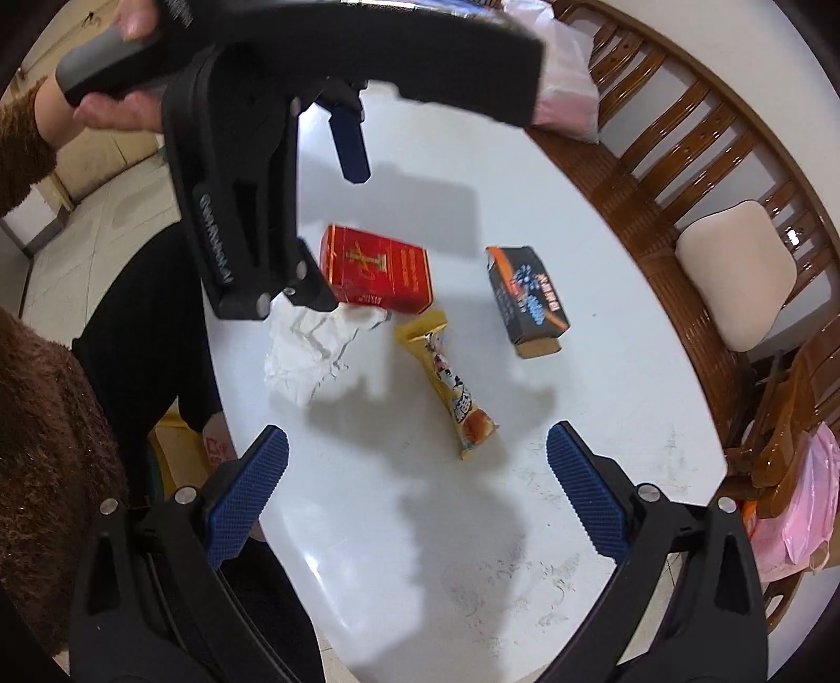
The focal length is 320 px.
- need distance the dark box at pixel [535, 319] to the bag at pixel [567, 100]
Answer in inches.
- 36.1 in
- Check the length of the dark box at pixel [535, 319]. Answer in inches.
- 4.1 in
